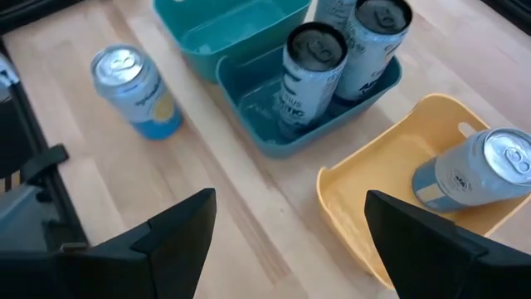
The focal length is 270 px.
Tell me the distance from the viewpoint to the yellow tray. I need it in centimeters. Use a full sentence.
As far as I can tell, the yellow tray is 36 cm from the camera.

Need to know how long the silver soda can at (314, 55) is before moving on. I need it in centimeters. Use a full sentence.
The real-world length of the silver soda can at (314, 55) comes to approximately 12 cm.

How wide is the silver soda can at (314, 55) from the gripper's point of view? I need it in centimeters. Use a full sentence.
The real-world width of the silver soda can at (314, 55) is close to 5 cm.

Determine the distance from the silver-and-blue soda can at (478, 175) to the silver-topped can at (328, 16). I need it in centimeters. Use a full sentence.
The silver-and-blue soda can at (478, 175) and the silver-topped can at (328, 16) are 21 cm apart.

